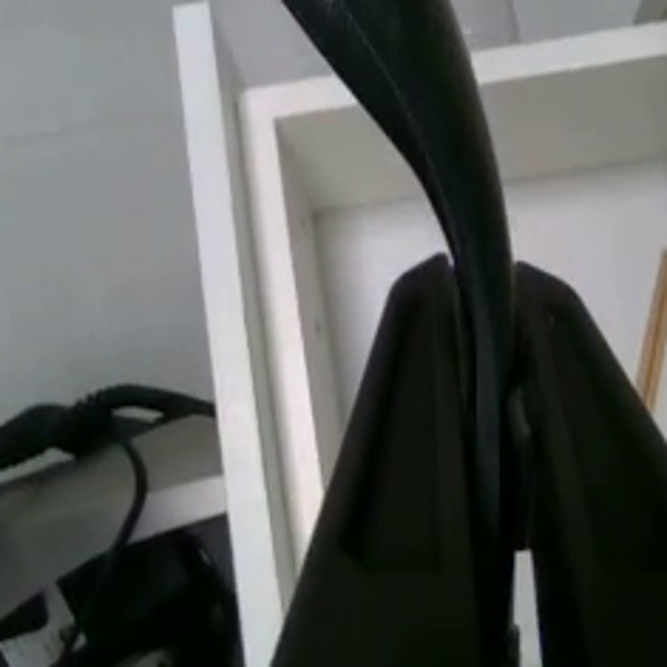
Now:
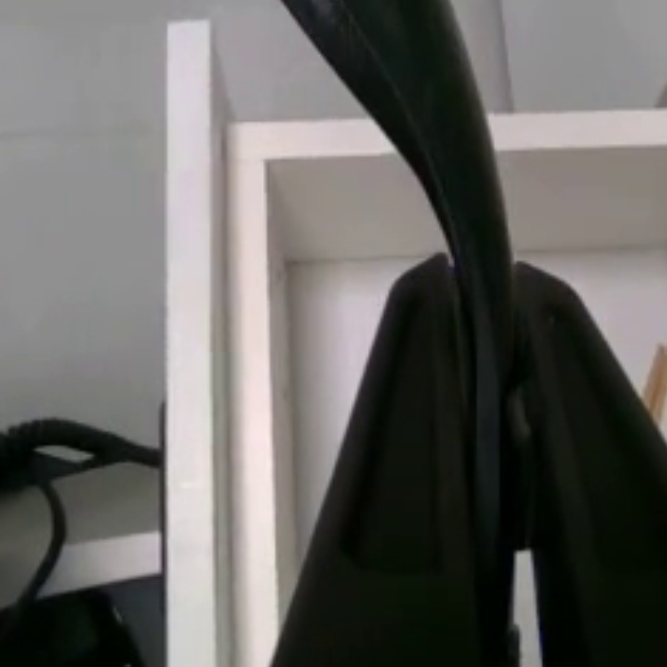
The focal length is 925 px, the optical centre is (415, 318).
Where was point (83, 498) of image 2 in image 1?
[159, 450]
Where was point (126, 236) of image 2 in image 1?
[172, 214]
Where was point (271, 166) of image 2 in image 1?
[281, 124]
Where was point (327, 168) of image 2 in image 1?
[336, 119]
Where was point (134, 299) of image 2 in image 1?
[187, 271]
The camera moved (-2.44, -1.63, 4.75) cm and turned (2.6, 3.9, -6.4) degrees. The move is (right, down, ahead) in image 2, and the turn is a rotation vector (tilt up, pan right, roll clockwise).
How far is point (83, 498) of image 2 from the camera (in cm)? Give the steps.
In image 1: (159, 450)
Lens distortion: small
With the camera's turn undone = (159, 450) rotated by (-2.6, -3.9, 6.4) degrees = (72, 463)
Shift in y = 463 - 498 = -35 px
Pixels from centre = 463 - 318 = 145 px
Depth = (focal length · move down - pixels from centre · move ahead) / shift = (925 · (-1.63) - 145 · 4.75) / (-35) = (-1507.75 - 688.75) / (-35) = -2196.5 / (-35) = 62.8 cm
